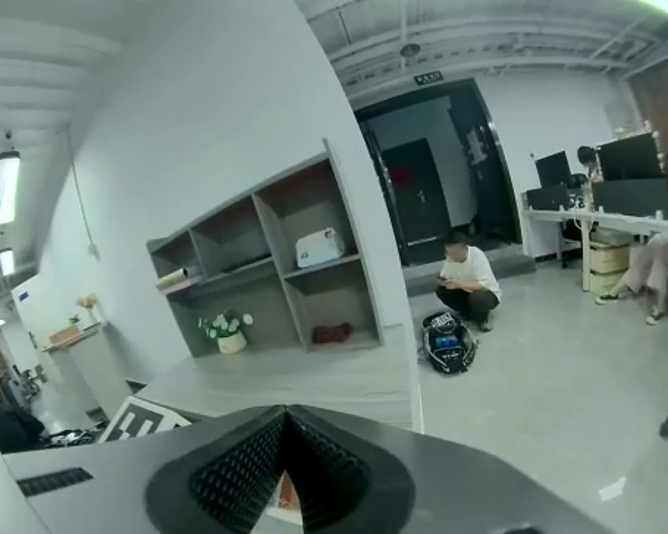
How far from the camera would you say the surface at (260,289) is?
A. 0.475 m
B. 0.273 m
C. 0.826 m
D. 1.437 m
C
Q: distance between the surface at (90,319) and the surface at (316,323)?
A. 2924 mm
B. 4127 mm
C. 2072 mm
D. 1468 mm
C
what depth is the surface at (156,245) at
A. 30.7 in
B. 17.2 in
A
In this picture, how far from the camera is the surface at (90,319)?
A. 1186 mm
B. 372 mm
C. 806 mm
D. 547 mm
A
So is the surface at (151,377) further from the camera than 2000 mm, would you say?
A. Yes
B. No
B
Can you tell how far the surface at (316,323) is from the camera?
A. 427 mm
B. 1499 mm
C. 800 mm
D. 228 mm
C
